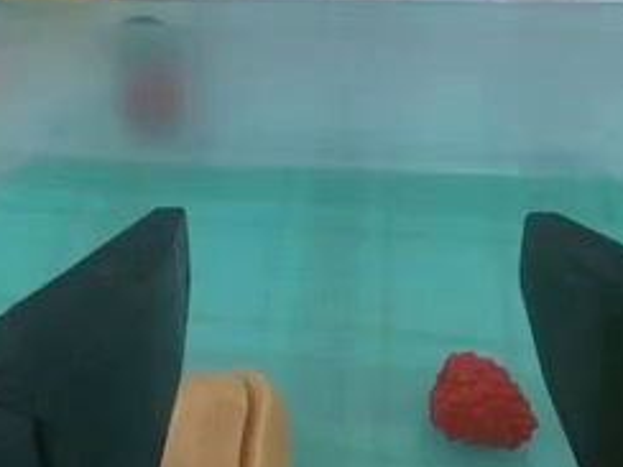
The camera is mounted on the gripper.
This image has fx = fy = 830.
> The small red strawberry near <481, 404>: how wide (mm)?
27 millimetres.
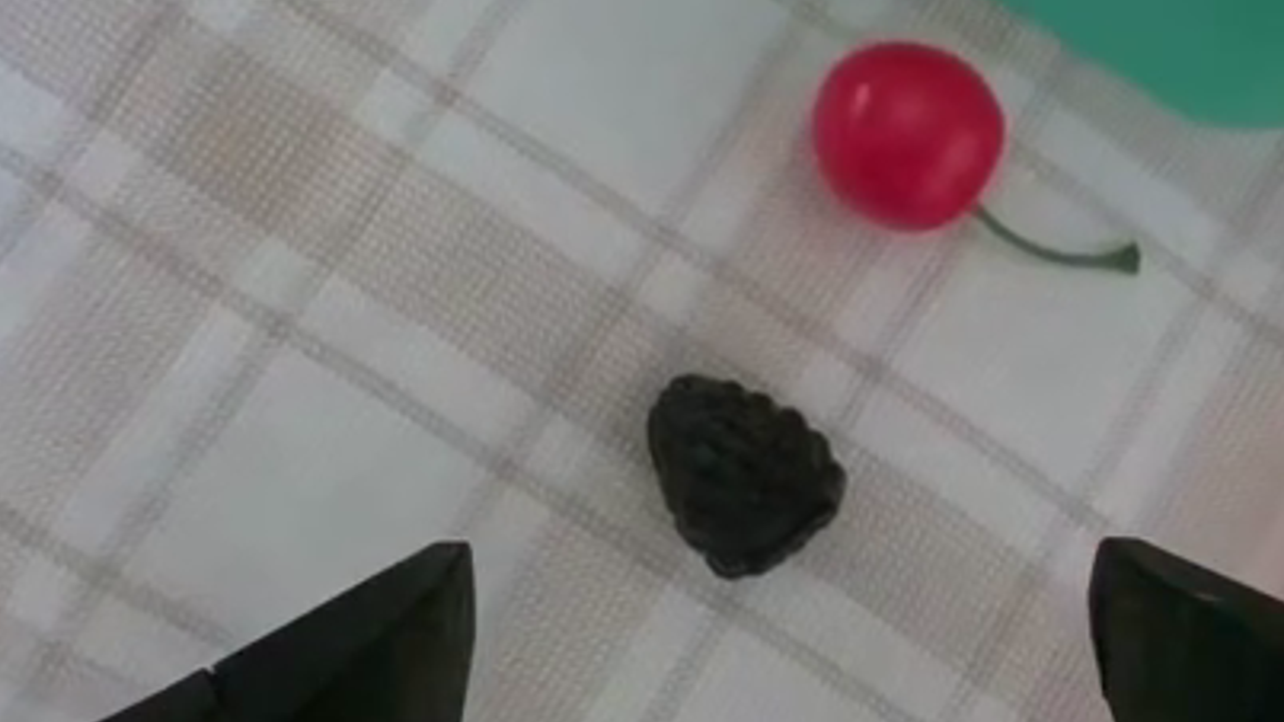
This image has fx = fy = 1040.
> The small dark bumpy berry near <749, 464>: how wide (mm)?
27 millimetres.
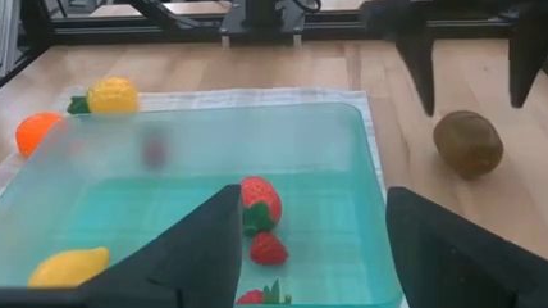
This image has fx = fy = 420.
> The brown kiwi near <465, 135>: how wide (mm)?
61 millimetres.
